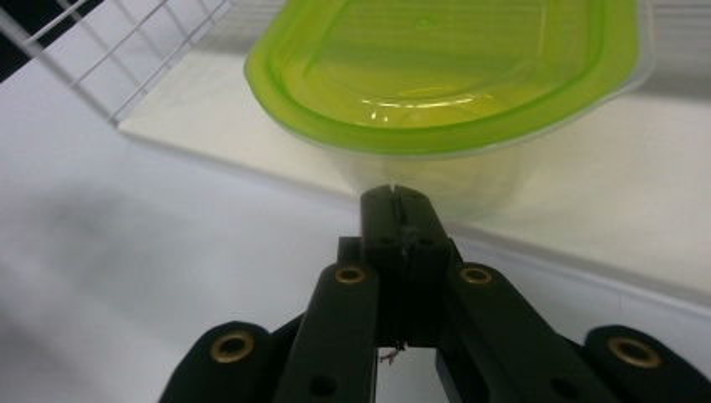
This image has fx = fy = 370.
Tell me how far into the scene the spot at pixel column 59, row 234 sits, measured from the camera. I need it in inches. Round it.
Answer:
8 inches
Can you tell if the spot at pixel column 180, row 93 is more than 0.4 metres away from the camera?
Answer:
no
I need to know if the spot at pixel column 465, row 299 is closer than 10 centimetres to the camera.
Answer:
yes
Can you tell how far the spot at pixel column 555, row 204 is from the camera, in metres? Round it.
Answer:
0.13 metres
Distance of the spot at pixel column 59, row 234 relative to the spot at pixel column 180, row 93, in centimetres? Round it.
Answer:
11 centimetres
